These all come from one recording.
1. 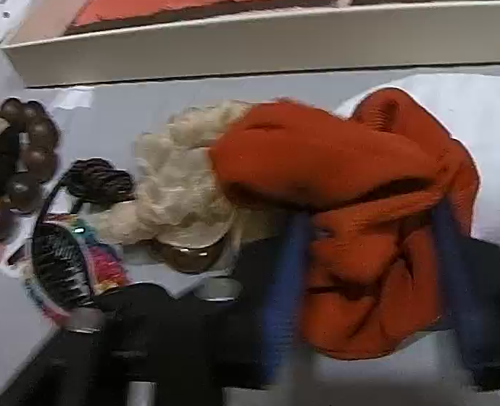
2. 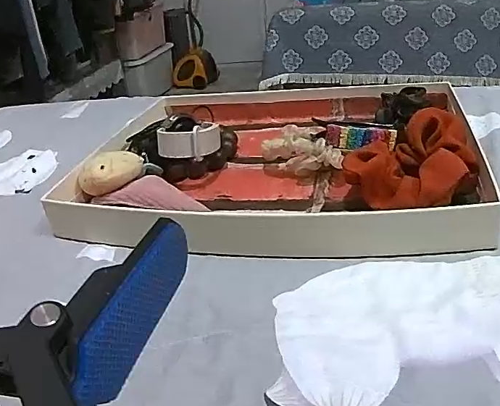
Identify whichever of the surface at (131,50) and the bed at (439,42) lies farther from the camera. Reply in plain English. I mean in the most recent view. Measured from the camera, the farther of the surface at (131,50) and the bed at (439,42) is the surface at (131,50).
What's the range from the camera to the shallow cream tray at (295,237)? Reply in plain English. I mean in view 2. The shallow cream tray at (295,237) sits 27.5 centimetres from the camera.
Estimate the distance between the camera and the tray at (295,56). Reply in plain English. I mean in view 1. The tray at (295,56) has a depth from the camera of 19.6 centimetres.
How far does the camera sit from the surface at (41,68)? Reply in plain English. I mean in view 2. The estimated depth of the surface at (41,68) from the camera is 174.9 centimetres.
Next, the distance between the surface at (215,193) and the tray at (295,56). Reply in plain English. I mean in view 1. The surface at (215,193) and the tray at (295,56) are 8.8 centimetres apart.
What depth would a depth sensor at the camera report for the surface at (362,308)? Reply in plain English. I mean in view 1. From where the picture was taken, the surface at (362,308) is about 11.5 centimetres away.
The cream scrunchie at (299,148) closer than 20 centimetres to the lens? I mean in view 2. No.
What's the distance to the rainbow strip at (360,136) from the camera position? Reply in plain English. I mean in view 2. The estimated depth of the rainbow strip at (360,136) from the camera is 34.7 centimetres.
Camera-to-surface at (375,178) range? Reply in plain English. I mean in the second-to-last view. Relative to the camera, the surface at (375,178) sits at a depth of 10.4 centimetres.
